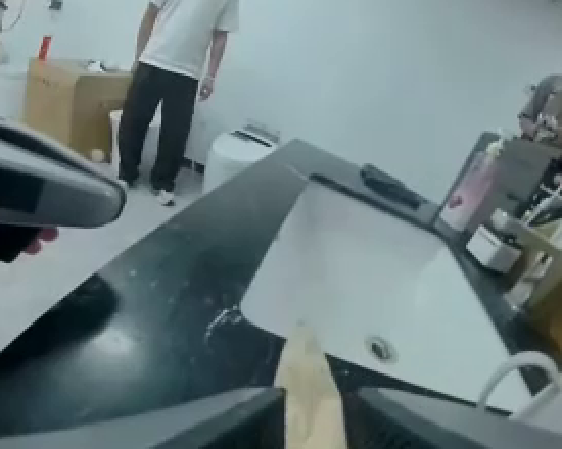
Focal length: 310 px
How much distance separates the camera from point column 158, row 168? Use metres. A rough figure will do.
1.99
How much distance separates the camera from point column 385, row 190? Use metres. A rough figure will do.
0.69
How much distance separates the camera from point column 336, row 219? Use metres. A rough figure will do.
0.57
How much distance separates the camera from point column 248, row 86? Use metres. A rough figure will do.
2.29
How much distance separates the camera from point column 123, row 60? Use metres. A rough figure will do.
2.32
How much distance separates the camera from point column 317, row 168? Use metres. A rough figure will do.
0.62
